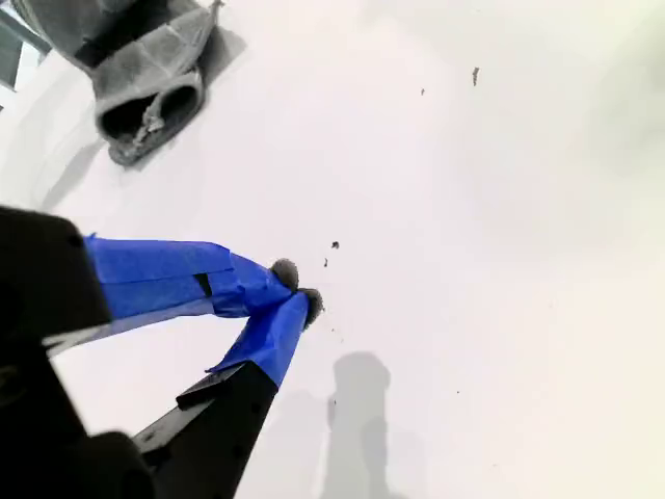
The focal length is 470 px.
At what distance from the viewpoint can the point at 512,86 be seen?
170mm

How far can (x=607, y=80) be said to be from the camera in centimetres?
15.1

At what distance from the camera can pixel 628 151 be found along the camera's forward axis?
141mm

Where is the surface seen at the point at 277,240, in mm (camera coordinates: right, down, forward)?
(-27, -4, 214)

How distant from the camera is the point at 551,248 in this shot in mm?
146

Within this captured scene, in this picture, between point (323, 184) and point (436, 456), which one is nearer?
point (436, 456)

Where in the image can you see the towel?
[141,78]

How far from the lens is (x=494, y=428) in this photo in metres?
0.140

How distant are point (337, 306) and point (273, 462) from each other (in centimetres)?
6.3

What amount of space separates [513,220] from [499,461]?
74 mm

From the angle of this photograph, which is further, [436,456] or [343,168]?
[343,168]

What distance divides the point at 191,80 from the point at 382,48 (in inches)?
5.17

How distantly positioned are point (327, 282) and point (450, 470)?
0.081 meters

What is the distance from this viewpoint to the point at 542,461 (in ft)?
0.428

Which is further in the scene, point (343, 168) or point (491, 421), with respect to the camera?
point (343, 168)

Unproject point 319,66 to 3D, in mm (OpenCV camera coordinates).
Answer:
(-8, -91, 235)

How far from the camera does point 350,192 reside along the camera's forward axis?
0.651ft

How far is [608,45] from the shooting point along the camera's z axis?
15.4 centimetres
